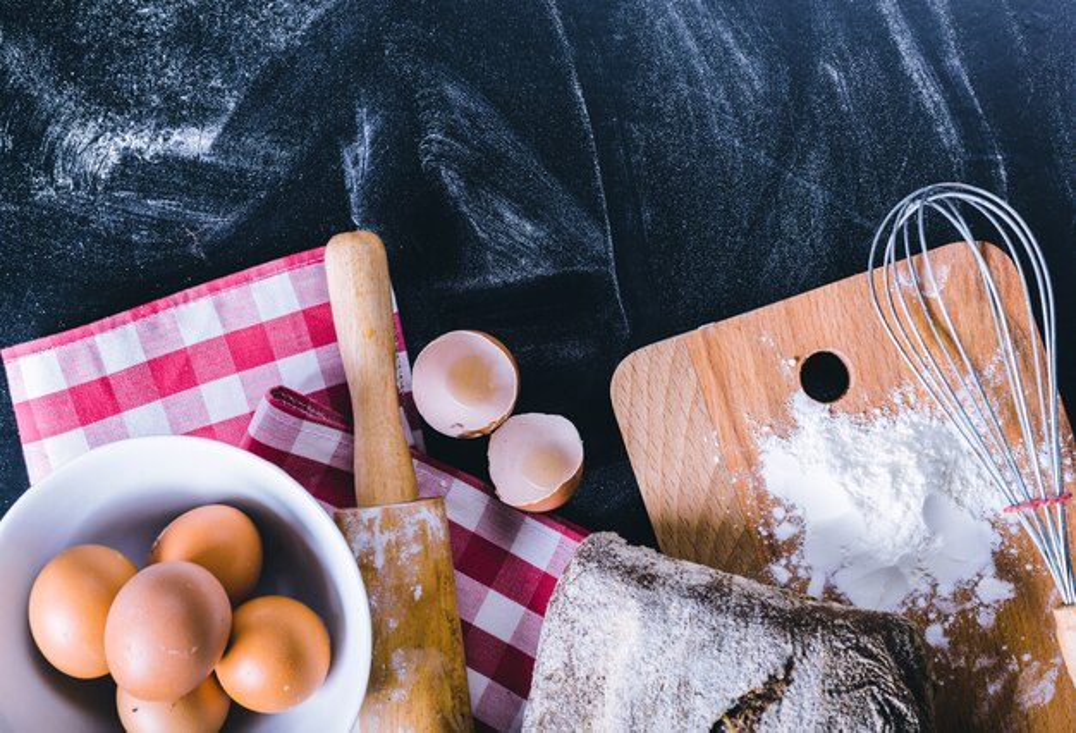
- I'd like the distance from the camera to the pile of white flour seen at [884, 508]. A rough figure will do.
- Judging by eye, the pile of white flour seen at [884, 508] is 642 millimetres from the camera.
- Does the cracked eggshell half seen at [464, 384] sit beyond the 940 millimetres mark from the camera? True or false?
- False.
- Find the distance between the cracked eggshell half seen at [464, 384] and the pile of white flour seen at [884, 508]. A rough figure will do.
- As the crow flies, the cracked eggshell half seen at [464, 384] to the pile of white flour seen at [884, 508] is 194 millimetres.
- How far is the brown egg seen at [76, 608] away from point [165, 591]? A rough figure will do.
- Measured point to point, the brown egg seen at [76, 608] and point [165, 591] are 40 millimetres apart.
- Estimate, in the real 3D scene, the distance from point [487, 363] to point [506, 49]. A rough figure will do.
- Measured in 3D, the distance from point [487, 363] to point [506, 49] is 147 millimetres.
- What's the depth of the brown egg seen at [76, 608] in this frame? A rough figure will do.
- The brown egg seen at [76, 608] has a depth from the camera of 548 millimetres.
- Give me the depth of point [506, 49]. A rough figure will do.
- In camera coordinates, point [506, 49] has a depth of 705 millimetres.
